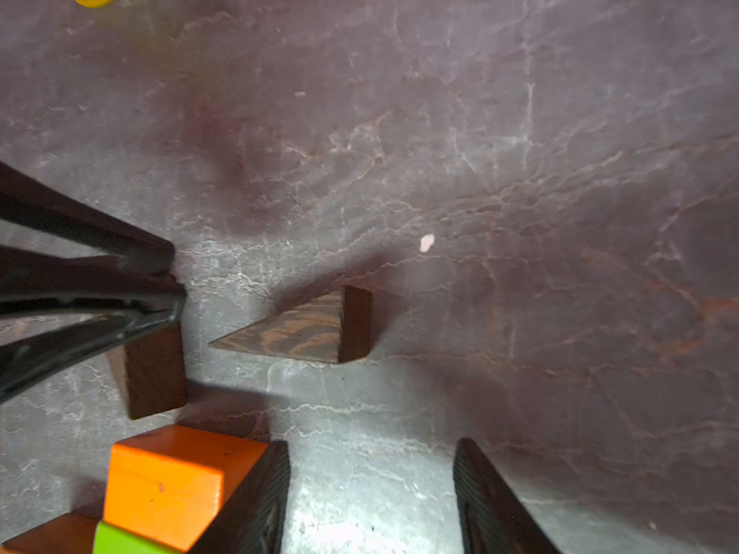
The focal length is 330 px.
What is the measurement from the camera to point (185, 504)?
0.124 metres

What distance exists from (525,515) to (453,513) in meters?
0.060

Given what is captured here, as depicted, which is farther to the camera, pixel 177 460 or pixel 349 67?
pixel 349 67

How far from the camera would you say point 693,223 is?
10.9cm

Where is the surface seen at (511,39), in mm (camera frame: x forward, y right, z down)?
(135, 58, -91)

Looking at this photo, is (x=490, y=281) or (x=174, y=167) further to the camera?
(x=174, y=167)

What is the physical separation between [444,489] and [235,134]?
18.5 cm

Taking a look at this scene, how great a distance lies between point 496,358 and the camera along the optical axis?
0.124 meters

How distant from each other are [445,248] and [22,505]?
284mm

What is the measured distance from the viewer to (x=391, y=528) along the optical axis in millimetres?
128

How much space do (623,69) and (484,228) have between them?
0.235ft

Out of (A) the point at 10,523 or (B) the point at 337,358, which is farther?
(A) the point at 10,523

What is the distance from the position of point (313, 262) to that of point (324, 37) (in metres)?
0.107

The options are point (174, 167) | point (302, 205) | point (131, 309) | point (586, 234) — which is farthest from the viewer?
point (174, 167)

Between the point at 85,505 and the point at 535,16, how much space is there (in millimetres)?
314

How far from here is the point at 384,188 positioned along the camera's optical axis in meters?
0.146

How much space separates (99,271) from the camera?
88 millimetres

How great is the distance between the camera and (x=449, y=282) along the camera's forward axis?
0.132 m

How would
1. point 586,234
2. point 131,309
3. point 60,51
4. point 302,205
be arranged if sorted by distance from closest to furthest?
point 131,309, point 586,234, point 302,205, point 60,51

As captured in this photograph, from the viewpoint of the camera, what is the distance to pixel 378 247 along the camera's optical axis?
0.144 m

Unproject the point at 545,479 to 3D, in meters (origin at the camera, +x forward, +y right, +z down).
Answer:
(0.114, 0.060, 0.065)

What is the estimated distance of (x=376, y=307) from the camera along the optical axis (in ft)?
0.461

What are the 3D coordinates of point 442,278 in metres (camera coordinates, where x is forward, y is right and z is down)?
(0.133, 0.029, 0.001)
